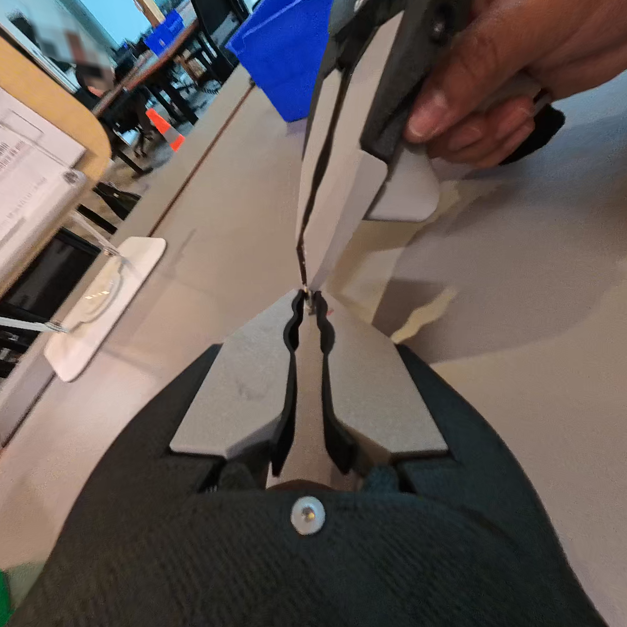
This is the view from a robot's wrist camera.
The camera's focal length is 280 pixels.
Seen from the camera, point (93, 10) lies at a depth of 183.5in.
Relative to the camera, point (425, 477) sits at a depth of 2.3in.
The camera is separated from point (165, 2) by 190.8in.
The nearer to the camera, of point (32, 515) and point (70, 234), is point (32, 515).
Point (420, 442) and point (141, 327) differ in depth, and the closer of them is point (420, 442).
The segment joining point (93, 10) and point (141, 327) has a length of 290.6in.
